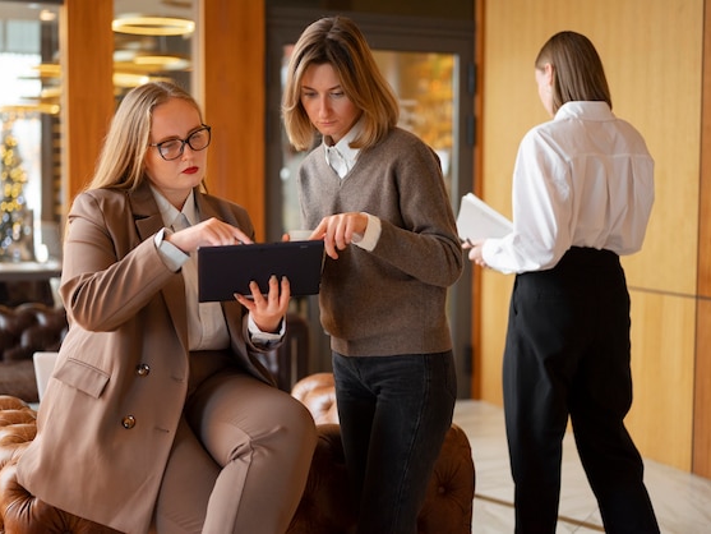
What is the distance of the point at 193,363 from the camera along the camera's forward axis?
8.11ft

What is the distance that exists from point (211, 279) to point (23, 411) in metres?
1.32

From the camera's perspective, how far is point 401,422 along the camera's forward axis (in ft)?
7.82

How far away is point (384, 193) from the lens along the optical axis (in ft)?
7.83

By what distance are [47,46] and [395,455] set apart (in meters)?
3.77

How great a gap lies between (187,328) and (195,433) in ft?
0.79

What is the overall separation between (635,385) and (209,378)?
3145 millimetres

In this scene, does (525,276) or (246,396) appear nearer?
(246,396)

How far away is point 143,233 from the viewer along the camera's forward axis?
2.42 meters

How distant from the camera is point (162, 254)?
87.6 inches

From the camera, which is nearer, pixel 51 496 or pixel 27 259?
pixel 51 496

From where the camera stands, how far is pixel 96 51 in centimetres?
539

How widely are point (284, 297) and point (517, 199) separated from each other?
1100 millimetres

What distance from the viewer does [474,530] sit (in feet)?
12.9

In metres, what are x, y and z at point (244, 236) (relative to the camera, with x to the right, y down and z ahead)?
(-0.24, -0.07, 2.26)

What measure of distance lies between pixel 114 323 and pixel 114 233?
0.24m

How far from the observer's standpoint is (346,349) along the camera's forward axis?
2459 millimetres

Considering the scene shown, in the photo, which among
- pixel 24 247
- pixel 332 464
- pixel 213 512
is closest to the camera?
pixel 213 512

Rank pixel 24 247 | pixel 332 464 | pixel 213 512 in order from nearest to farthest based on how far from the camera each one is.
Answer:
pixel 213 512, pixel 332 464, pixel 24 247

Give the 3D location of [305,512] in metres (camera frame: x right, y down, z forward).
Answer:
(-0.13, 0.64, 2.72)

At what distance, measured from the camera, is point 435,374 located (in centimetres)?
240

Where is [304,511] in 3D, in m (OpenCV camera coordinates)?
(-0.13, 0.64, 2.72)

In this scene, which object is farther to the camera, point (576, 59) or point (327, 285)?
point (576, 59)
